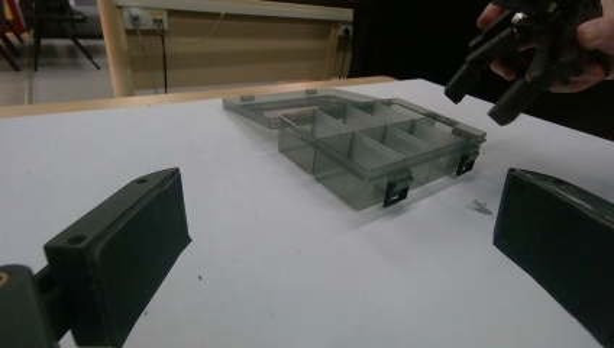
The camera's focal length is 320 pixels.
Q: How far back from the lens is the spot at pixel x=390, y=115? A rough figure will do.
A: approximately 39 centimetres
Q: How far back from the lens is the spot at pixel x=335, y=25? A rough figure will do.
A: approximately 194 centimetres
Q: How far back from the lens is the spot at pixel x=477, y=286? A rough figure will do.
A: approximately 21 centimetres
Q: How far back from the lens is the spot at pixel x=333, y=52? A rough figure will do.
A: approximately 203 centimetres
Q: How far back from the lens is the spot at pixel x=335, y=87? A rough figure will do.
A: approximately 61 centimetres
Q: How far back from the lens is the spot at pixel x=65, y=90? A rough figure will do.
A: approximately 228 centimetres
